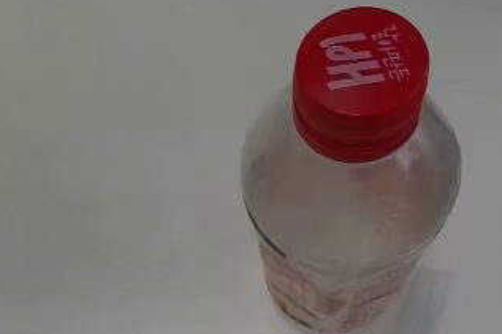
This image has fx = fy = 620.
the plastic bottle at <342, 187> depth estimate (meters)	0.17
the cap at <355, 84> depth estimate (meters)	0.14
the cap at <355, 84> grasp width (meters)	0.03
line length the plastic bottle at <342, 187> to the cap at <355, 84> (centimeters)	4
